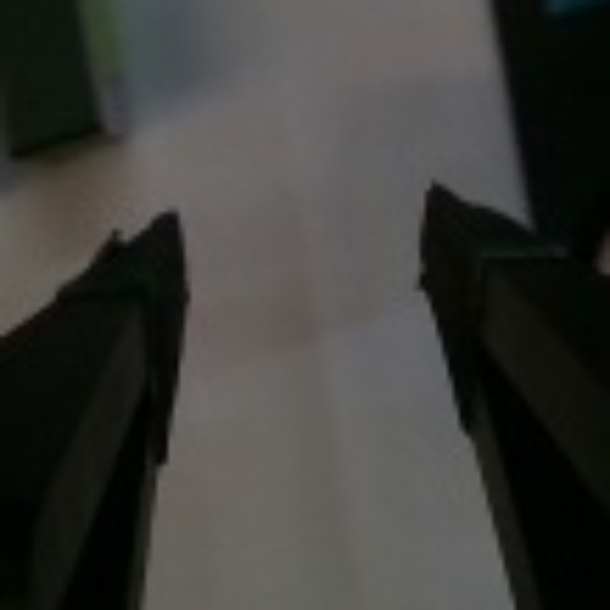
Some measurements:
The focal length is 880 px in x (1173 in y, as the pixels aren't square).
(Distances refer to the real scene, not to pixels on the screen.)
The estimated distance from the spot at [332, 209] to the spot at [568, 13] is 7 cm.
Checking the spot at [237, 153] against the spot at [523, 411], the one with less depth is the spot at [523, 411].
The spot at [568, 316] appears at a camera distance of 10 cm.
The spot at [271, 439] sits 22 cm from the camera.
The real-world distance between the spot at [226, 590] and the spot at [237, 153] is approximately 8 cm.
